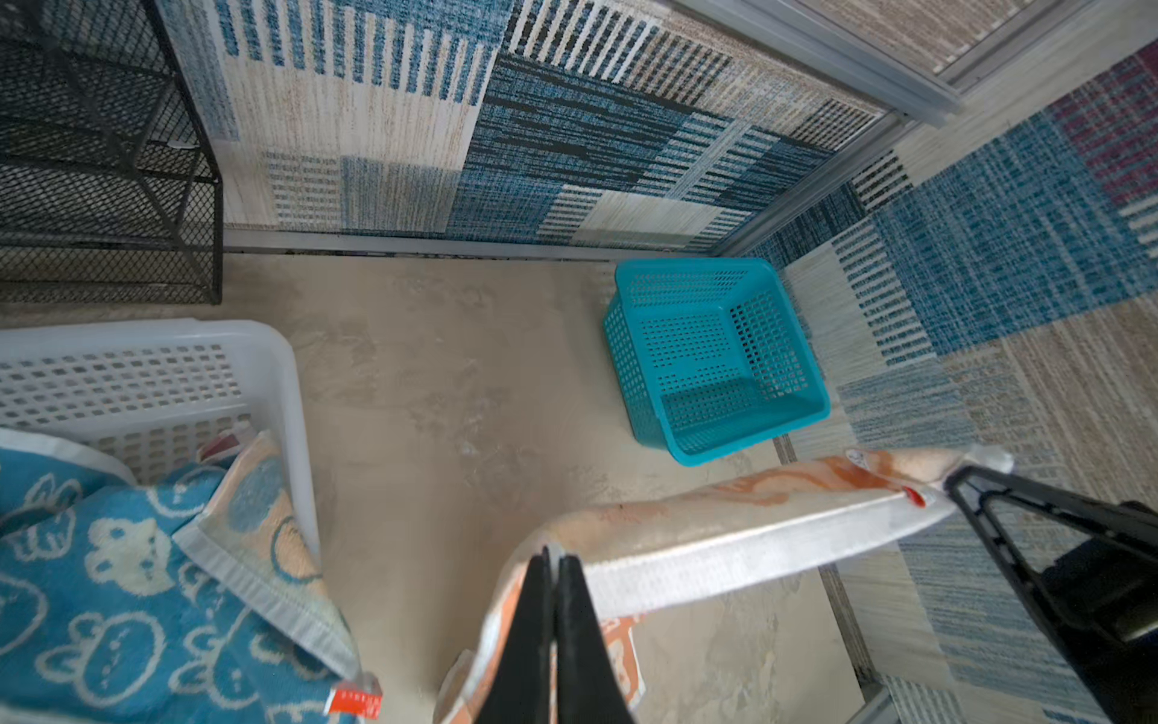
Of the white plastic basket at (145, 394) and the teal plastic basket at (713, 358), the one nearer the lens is the white plastic basket.
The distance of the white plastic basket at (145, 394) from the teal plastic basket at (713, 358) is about 72 cm.
